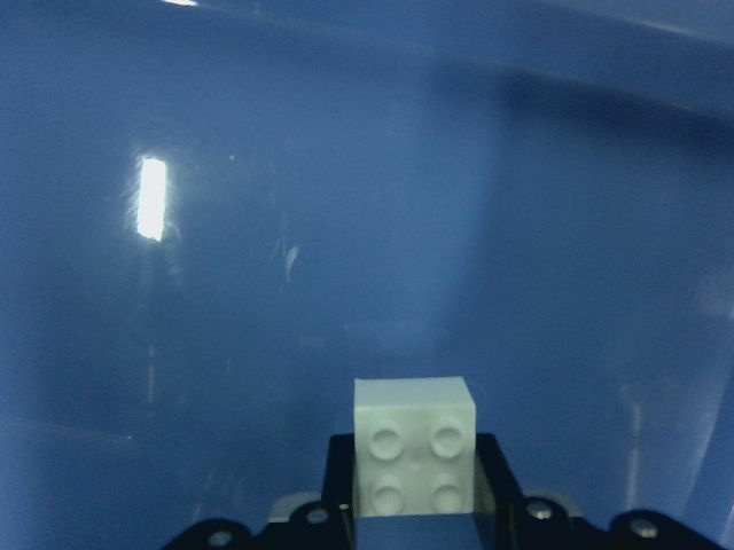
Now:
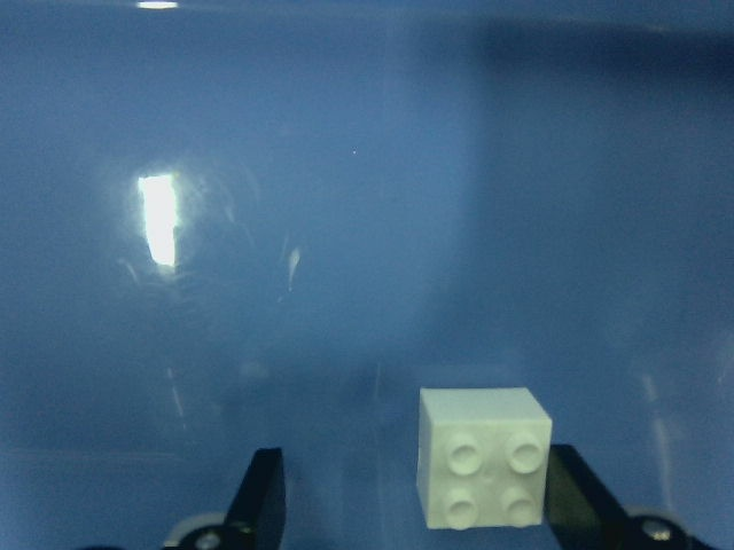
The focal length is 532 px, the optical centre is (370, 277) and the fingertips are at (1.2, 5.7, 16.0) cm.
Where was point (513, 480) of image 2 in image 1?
[438, 466]
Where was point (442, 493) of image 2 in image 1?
[368, 478]
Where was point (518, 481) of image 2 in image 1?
[444, 467]
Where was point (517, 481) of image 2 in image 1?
[443, 467]
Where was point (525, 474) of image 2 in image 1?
[449, 460]
